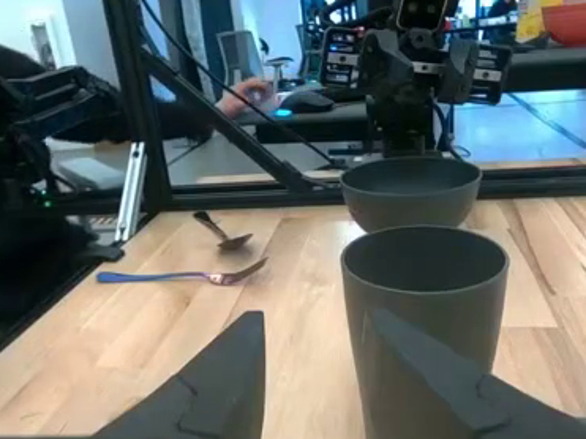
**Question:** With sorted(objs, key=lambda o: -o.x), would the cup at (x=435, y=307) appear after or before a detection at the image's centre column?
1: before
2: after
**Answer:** 1

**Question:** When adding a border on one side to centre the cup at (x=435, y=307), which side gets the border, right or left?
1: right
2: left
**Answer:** 1

